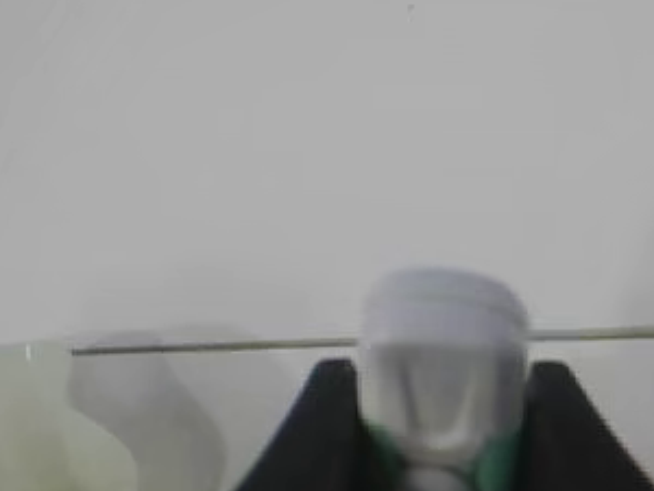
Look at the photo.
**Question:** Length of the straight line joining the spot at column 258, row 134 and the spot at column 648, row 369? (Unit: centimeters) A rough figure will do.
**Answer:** 25 cm.

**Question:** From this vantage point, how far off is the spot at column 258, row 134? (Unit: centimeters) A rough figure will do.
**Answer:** 51 cm.

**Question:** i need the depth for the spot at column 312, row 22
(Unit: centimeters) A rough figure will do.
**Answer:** 53 cm.

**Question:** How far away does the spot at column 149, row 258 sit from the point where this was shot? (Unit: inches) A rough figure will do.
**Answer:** 20 in.

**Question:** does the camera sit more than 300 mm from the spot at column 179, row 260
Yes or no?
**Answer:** Yes.

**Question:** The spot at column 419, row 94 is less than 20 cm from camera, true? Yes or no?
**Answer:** No.

